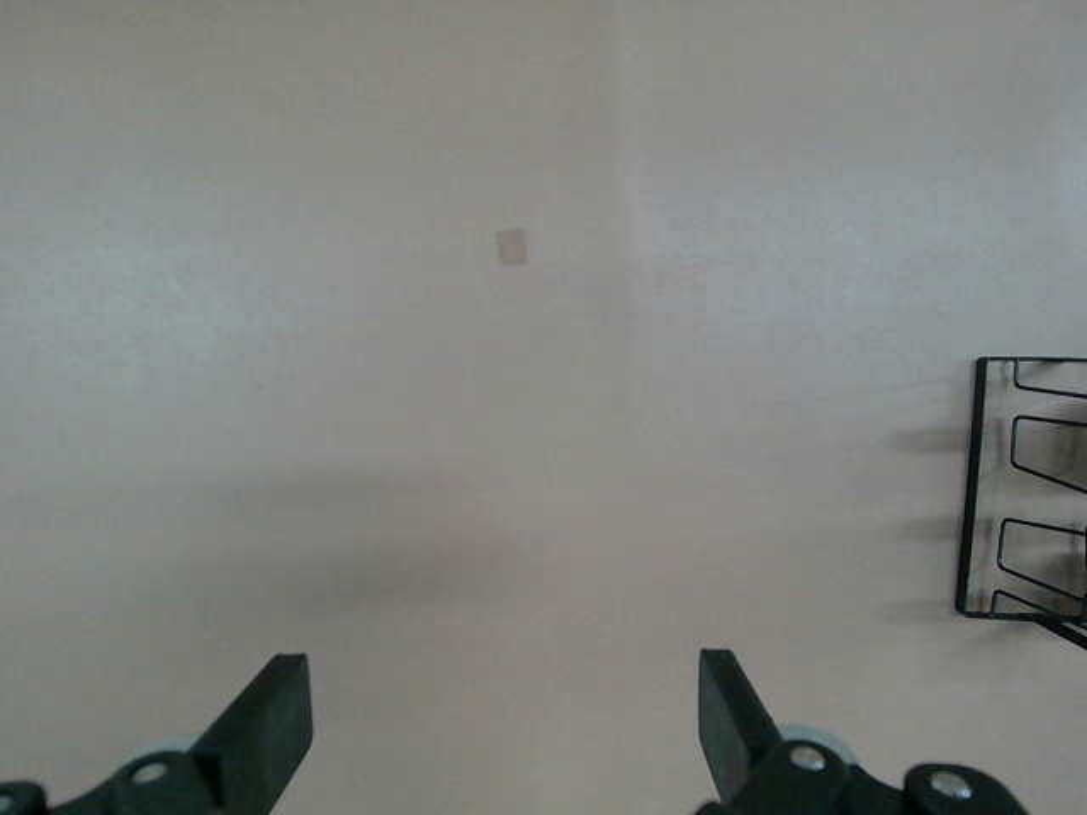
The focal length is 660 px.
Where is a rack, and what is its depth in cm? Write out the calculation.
Position in the image: (1025, 517)
Endpoints: (1020, 357), (1020, 620)
Size in the image = 620 - 357 = 263 px
Real size ≈ 22.8 cm
Distance from the camera = focal length × real size / size in the image = 660 × 22.8 / 263 = 57.2 cm
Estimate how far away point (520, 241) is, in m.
0.557
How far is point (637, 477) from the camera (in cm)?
57.2
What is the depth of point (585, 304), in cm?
56.0
